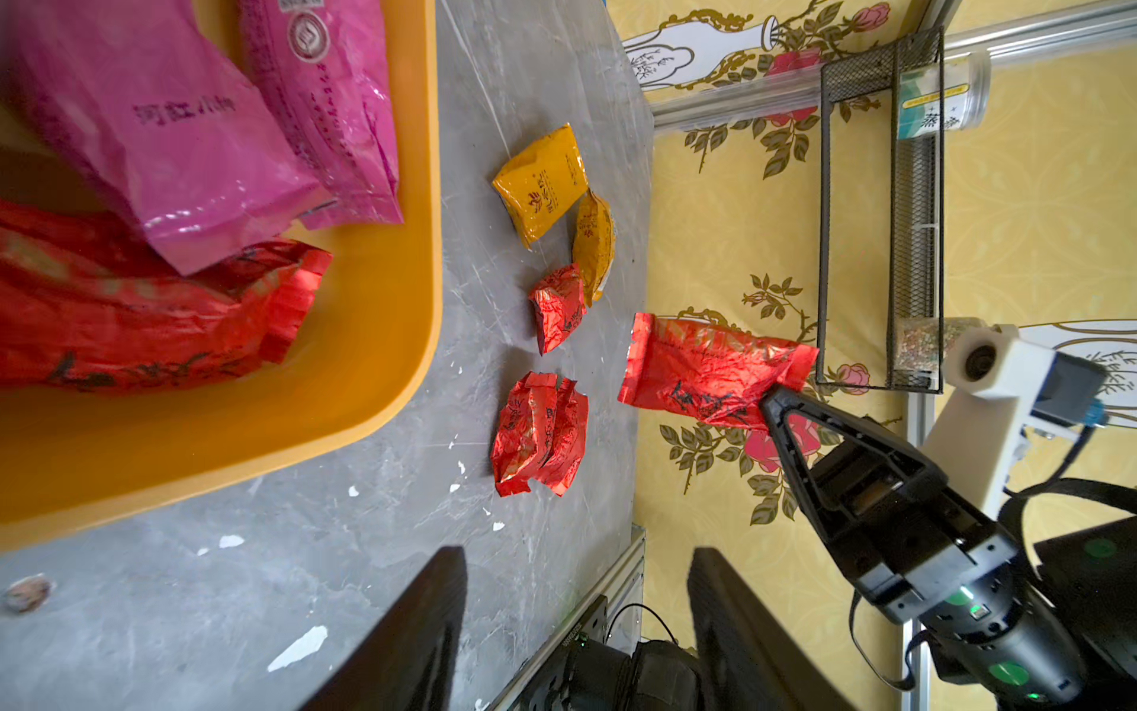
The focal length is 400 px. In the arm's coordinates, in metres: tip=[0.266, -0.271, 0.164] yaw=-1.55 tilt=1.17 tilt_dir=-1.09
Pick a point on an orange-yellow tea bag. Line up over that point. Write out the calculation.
Orange-yellow tea bag: at (542, 181)
Spot straight below the gripper: (223, 467)
Error right in the picture ≈ 0.206 m
Error up in the picture ≈ 0.165 m
Picture right, in the arm's axes = (cos(yaw), sin(yaw)) = (cos(-1.55), sin(-1.55)) = (0.021, -1.000)
Picture up, in the arm's axes = (-sin(yaw), cos(yaw)) = (1.000, 0.021)
Move = error right × picture right + error up × picture up = 0.206 × (0.021, -1.000) + 0.165 × (1.000, 0.021) = (0.169, -0.203) m
Goal = tip + move = (0.266, -0.271) + (0.169, -0.203) = (0.435, -0.474) m
Length of the move = √(0.169² + (-0.203)²) = 0.264 m
Lined up before moving (within 0.02 m)? 0.264 ≥ 0.02, so no
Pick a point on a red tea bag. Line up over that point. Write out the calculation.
Red tea bag: at (704, 371)
Spot straight below the gripper: (223, 467)
Error right in the picture ≈ 0.144 m
Error up in the picture ≈ 0.030 m
Picture right, in the arm's axes = (cos(yaw), sin(yaw)) = (cos(-1.55), sin(-1.55)) = (0.021, -1.000)
Picture up, in the arm's axes = (-sin(yaw), cos(yaw)) = (1.000, 0.021)
Move = error right × picture right + error up × picture up = 0.144 × (0.021, -1.000) + 0.030 × (1.000, 0.021) = (0.033, -0.143) m
Goal = tip + move = (0.266, -0.271) + (0.033, -0.143) = (0.299, -0.414) m
Length of the move = √(0.033² + (-0.143)²) = 0.147 m
Lined up before moving (within 0.02 m)? 0.147 ≥ 0.02, so no
